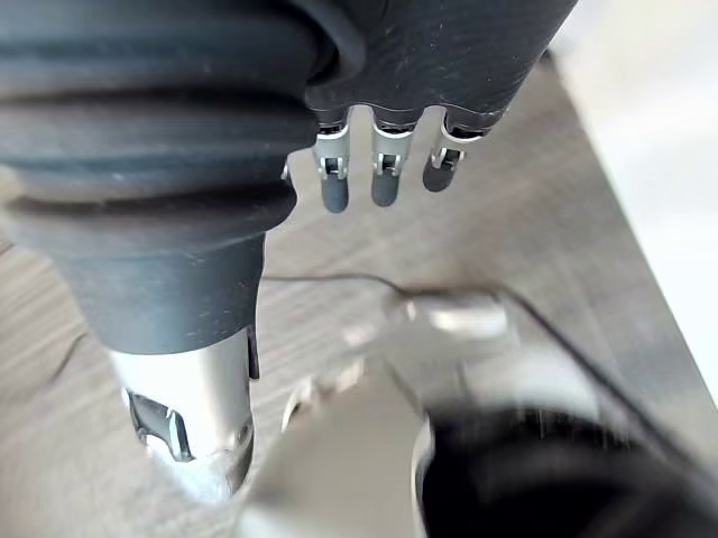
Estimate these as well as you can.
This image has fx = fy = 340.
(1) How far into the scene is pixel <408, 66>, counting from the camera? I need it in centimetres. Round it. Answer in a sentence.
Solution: Pixel <408, 66> sits 8 centimetres from the camera.
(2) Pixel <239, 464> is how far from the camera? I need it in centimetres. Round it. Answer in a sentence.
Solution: The z-distance from the camera to pixel <239, 464> is 11 centimetres.
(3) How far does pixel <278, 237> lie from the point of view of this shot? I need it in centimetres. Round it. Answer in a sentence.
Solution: In this image, the depth of pixel <278, 237> is roughly 66 centimetres.
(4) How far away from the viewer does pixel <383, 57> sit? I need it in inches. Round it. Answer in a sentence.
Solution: Seen from the camera, pixel <383, 57> lies at a depth of 3 inches.
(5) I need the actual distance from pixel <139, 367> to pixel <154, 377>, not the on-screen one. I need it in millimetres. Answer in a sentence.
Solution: In the real scene, pixel <139, 367> and pixel <154, 377> are separated by 4 millimetres, point to point.
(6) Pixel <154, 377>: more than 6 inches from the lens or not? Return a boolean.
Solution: False
